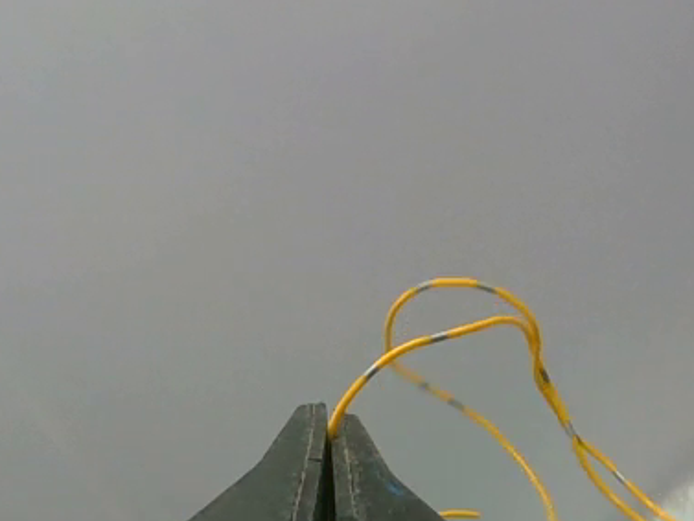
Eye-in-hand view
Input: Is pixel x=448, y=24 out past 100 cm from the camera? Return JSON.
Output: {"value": false}
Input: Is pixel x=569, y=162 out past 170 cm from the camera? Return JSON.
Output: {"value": false}
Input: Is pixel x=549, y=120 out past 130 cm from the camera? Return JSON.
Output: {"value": false}
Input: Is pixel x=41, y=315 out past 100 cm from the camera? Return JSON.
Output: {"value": false}
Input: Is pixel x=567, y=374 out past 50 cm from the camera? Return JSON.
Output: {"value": true}
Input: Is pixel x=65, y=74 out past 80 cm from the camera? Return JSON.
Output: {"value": false}
